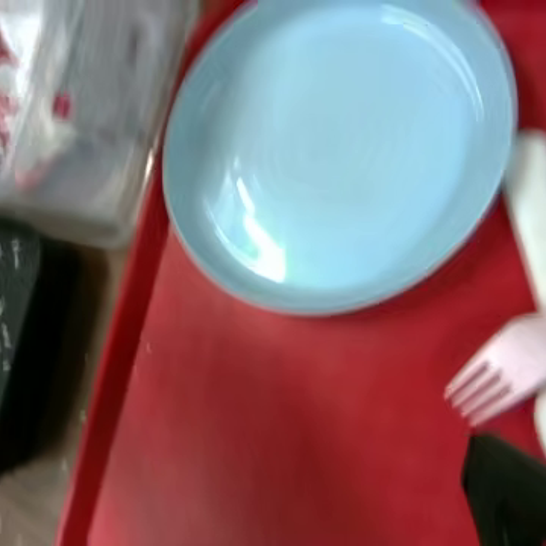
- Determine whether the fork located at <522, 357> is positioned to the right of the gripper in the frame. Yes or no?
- yes
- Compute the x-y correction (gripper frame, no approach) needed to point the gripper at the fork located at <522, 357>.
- 12.1 centimeters to the right, then 4.5 centimeters down
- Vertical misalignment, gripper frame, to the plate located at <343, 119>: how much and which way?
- 3.6 centimeters up
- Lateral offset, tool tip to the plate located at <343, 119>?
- 6.1 centimeters to the right
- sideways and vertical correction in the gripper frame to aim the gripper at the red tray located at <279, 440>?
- 2.7 centimeters to the right, then 12.1 centimeters down
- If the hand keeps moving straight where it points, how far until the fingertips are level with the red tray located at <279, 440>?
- 13.1 centimeters
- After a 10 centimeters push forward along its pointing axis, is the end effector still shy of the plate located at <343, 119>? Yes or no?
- yes
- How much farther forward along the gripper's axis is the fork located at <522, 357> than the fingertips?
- 9.9 centimeters
